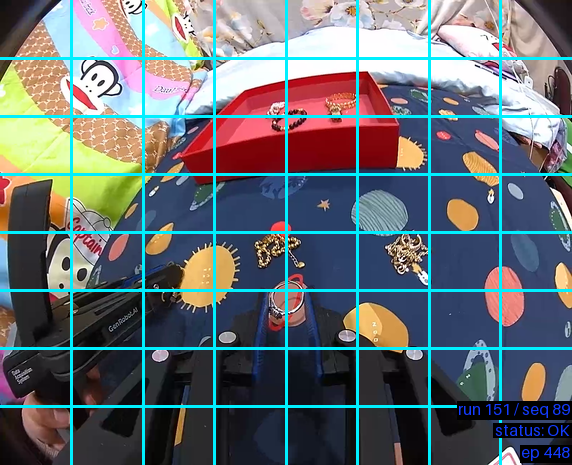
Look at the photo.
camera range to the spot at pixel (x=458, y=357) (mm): 96
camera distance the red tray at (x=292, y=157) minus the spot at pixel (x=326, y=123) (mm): -71
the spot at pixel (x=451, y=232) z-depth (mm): 146
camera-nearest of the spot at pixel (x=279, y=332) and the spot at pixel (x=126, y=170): spot at pixel (x=279, y=332)
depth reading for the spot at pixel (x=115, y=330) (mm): 102
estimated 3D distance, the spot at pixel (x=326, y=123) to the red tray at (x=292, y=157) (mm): 121
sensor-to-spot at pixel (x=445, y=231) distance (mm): 148
